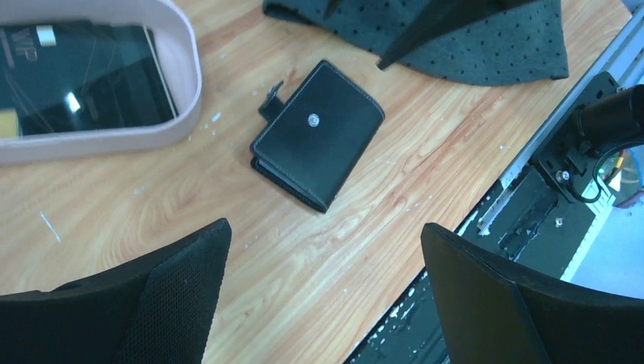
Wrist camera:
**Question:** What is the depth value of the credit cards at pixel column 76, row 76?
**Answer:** 21.7 centimetres

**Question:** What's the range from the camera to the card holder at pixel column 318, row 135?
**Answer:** 26.1 centimetres

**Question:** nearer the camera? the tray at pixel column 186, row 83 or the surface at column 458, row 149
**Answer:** the tray at pixel column 186, row 83

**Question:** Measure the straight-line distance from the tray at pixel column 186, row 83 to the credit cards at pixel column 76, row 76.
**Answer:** 6.9 centimetres

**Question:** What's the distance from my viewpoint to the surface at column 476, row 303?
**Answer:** 9.3 centimetres

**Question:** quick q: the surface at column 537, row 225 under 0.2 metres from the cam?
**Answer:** no

